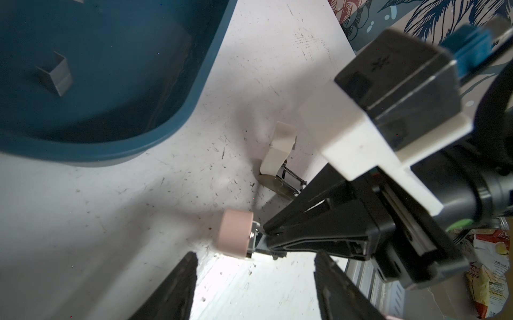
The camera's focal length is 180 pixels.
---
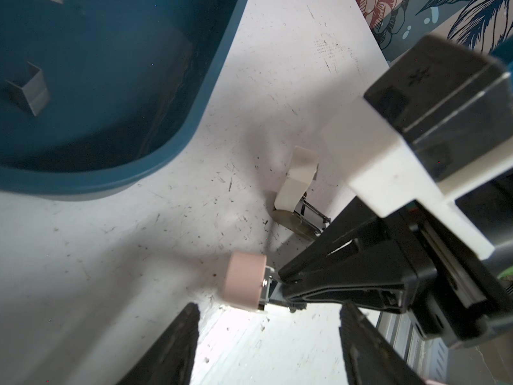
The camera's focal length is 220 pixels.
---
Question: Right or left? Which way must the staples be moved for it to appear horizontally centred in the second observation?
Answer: right

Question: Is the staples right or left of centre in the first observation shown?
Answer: left

